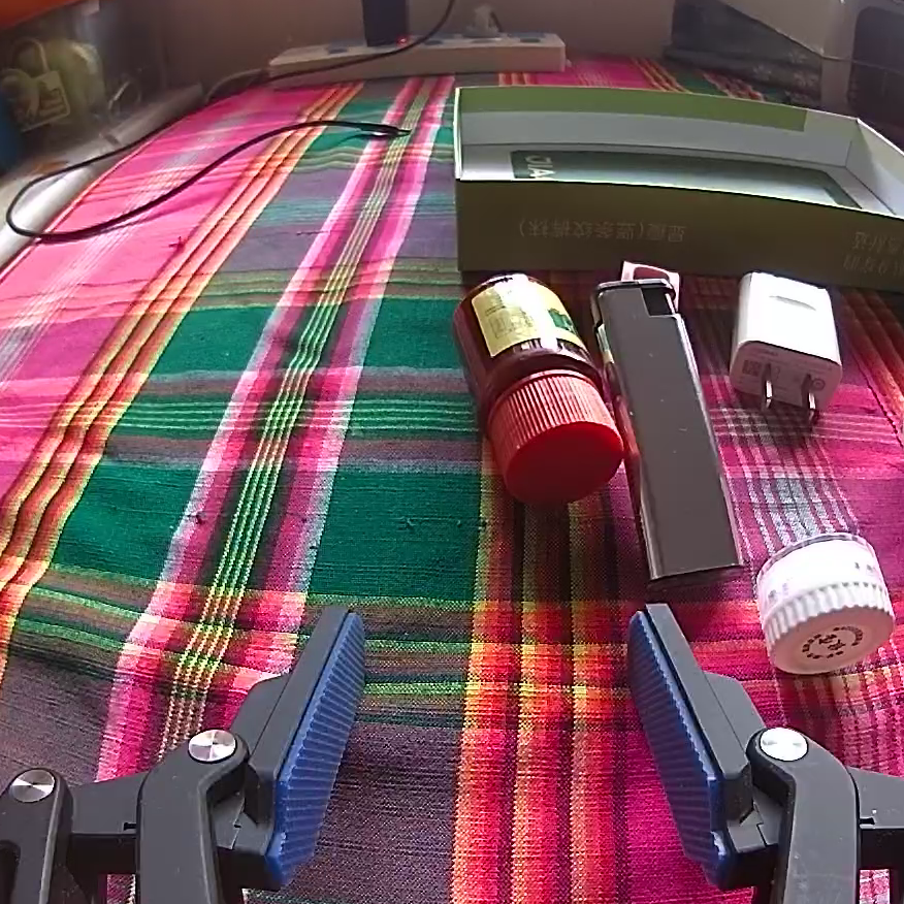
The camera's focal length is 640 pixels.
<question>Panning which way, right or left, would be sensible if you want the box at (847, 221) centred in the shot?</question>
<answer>Right.</answer>
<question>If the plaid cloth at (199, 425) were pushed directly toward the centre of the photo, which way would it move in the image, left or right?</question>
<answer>Right.</answer>
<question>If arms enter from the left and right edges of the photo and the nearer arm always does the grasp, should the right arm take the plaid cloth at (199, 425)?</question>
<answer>No.</answer>
